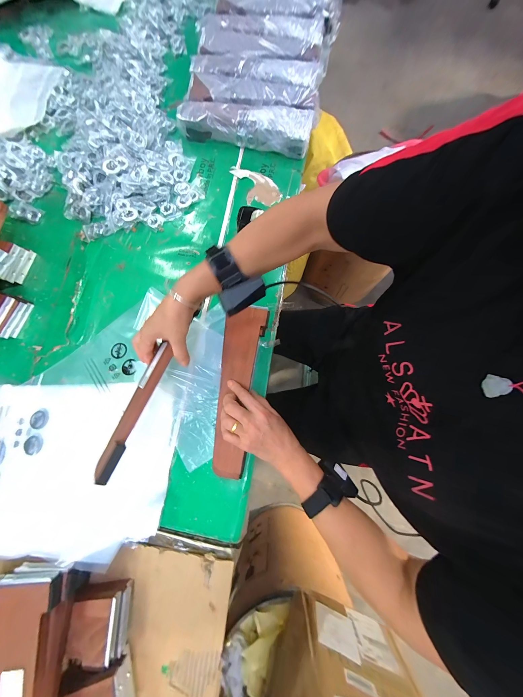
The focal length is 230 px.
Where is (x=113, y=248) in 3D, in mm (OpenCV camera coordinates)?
(-328, -222, 502)

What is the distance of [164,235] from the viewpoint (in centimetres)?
50.9

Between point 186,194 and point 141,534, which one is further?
point 186,194

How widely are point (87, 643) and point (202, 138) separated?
0.954 metres

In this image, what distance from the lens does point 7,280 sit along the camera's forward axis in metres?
0.483

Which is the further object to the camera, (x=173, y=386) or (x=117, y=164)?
(x=117, y=164)

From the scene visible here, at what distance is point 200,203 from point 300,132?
0.263 meters

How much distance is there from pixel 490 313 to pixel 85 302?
30.36 inches

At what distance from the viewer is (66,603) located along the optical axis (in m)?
0.323

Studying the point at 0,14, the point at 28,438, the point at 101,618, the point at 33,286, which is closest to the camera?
the point at 101,618

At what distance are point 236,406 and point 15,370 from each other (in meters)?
0.473

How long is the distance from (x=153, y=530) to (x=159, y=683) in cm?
22.6

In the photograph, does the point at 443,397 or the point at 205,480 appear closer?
the point at 205,480

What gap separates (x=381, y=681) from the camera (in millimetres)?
364

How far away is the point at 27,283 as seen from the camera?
50.0 cm

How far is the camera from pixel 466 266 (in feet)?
1.156

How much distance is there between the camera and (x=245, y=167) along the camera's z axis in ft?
1.747

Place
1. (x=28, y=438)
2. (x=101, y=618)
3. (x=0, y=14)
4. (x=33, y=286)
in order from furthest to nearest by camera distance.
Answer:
(x=0, y=14)
(x=33, y=286)
(x=28, y=438)
(x=101, y=618)

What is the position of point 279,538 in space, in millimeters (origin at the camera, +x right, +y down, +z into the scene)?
(57, 602, 716)

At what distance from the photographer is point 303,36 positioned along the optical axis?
1.732 feet

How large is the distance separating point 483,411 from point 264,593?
24.88 inches

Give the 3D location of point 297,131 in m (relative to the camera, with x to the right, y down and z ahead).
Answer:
(0.078, -0.471, 0.490)

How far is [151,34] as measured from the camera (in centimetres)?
57.6
